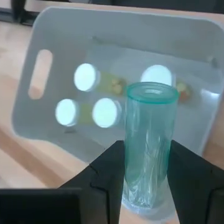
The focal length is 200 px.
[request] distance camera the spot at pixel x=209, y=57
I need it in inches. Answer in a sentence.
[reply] Relative to the camera, the spot at pixel x=209, y=57 sits at a depth of 7.3 in.
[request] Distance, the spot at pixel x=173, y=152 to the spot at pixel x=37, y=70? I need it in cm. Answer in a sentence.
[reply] Going straight from the spot at pixel x=173, y=152 to the spot at pixel x=37, y=70 covers 31.1 cm.
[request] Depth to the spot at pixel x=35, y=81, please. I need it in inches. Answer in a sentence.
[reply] The spot at pixel x=35, y=81 lies at roughly 13.7 in from the camera.
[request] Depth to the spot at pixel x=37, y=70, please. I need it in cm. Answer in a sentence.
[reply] The camera is separated from the spot at pixel x=37, y=70 by 34.6 cm.
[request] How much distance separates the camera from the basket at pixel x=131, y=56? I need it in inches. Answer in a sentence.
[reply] The depth of the basket at pixel x=131, y=56 is 9.6 in.
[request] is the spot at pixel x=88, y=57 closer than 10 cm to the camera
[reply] nope
